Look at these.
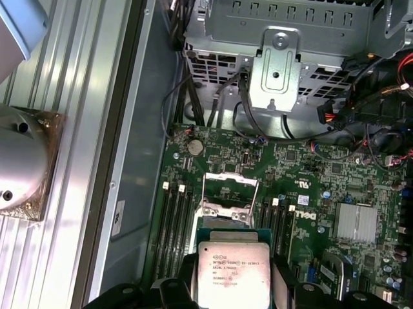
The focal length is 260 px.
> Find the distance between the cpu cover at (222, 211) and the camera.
It's 31.7 cm away.
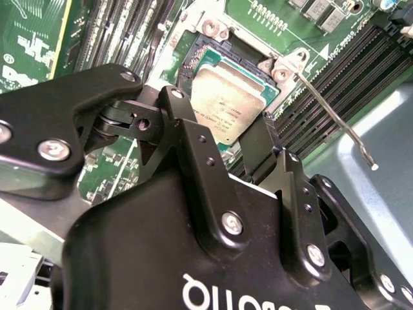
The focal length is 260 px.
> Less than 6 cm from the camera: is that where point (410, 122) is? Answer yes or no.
No.
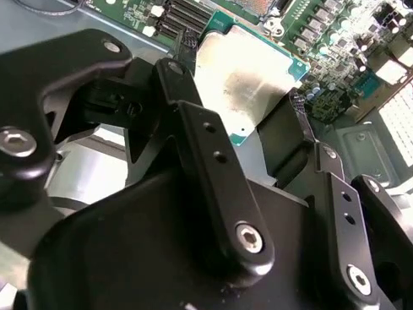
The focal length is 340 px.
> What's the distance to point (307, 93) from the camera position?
It's 34.6 cm away.
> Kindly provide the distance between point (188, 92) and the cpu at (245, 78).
Roughly 4.8 cm in a straight line.
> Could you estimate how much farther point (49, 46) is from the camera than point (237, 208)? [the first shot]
Roughly 7.5 cm.
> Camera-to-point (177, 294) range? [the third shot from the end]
Roughly 9.8 cm from the viewpoint.
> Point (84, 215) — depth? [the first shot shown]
Roughly 35.7 cm from the viewpoint.
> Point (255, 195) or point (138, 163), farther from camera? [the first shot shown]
I think point (255, 195).
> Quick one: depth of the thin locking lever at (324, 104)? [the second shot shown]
Approximately 11.7 cm.
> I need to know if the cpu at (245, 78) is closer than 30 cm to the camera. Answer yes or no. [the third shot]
Yes.
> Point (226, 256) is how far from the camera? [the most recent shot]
6.5 cm.
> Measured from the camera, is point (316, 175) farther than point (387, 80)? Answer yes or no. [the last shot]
No.
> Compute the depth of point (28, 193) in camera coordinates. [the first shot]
Close to 34.7 cm.
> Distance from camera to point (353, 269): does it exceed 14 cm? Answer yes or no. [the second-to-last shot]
No.
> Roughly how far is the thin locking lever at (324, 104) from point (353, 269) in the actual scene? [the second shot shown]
roughly 7.0 cm
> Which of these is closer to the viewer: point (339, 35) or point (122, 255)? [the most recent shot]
Point (122, 255) is closest.
